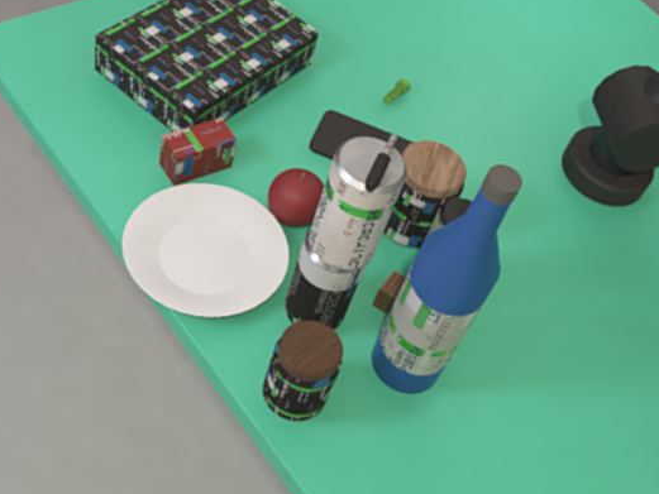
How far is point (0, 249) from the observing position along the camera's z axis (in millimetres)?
2087

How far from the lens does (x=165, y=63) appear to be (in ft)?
3.71

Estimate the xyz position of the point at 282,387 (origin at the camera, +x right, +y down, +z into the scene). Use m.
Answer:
(-0.044, 0.132, 0.904)

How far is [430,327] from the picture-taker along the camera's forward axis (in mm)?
899

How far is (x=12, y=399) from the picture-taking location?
1.89 m

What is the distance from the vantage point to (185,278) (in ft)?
3.35

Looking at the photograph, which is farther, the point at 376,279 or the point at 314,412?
the point at 376,279

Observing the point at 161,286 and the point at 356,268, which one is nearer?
the point at 356,268

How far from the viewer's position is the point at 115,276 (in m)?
2.11

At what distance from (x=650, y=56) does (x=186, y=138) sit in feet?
2.47

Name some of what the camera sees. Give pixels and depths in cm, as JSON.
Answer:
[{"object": "box", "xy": [205, 51], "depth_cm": 115.7}, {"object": "can", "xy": [354, 206], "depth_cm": 84.4}, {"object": "jar", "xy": [424, 191], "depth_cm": 103.7}, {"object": "plug", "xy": [380, 166], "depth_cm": 82.5}]

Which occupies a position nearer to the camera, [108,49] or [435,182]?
[435,182]

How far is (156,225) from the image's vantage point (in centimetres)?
104.6

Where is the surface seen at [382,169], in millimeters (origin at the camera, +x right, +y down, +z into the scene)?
(45, -66, 825)

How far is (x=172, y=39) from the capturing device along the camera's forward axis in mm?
1157

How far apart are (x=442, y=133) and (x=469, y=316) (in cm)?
41.1

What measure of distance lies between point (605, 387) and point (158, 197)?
0.53m

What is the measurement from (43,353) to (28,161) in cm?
51.7
